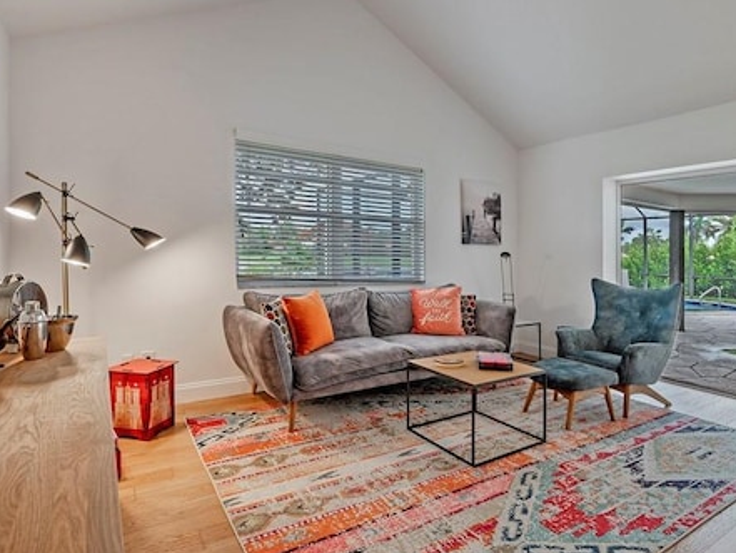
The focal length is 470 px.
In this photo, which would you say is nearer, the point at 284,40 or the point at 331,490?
the point at 331,490

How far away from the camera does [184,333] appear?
373 cm

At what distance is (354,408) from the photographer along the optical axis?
3.53 m

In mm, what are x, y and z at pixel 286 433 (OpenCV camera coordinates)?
(-505, 980, 3102)

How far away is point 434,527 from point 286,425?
142cm

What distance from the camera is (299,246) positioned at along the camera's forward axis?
4.18m

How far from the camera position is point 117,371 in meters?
3.05

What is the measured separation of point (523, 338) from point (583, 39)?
319cm

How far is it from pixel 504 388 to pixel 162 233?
2983 mm

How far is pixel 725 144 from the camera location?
3571 mm

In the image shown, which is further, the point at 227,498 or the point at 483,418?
the point at 483,418

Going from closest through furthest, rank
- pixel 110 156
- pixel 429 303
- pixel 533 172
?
pixel 110 156 < pixel 429 303 < pixel 533 172

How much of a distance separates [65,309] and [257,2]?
2764 millimetres

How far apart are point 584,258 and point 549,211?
679 millimetres

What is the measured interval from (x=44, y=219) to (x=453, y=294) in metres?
3.11

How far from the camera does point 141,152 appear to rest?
352 cm

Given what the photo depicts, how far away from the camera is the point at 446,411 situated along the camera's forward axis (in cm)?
343

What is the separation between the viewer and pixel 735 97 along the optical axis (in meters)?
3.45

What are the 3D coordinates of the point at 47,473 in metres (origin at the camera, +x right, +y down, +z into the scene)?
(-0.61, 0.37, 0.98)

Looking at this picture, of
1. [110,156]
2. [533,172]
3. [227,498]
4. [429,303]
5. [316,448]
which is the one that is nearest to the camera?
[227,498]

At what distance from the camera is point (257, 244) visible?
13.1ft

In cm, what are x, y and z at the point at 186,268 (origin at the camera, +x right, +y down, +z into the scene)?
(-137, -7, 372)

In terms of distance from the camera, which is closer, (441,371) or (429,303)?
(441,371)
